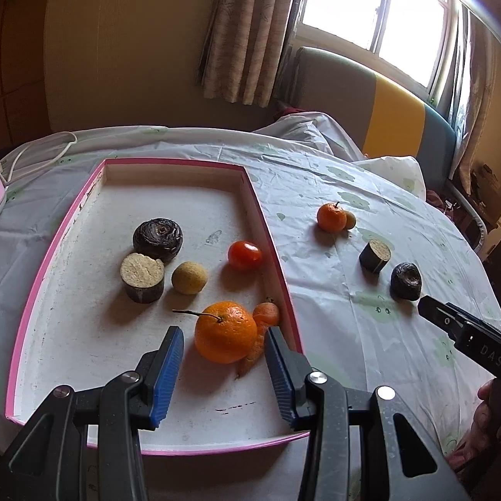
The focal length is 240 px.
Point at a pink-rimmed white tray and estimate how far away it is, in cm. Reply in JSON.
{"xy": [81, 333], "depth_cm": 14.7}
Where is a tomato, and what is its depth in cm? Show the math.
Location: (244, 254)
Opposite edges: (227, 255), (262, 255)
Span in the image = 262 − 227 = 35 px
Real span ≈ 2.9 cm
Distance from the camera = focal length × real span ÷ span in the image = 240 × 2.9 ÷ 35 = 19.9 cm
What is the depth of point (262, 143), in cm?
40.8
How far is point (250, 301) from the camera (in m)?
0.191
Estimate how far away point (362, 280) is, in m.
0.233
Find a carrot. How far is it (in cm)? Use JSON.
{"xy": [266, 313], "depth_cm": 16.3}
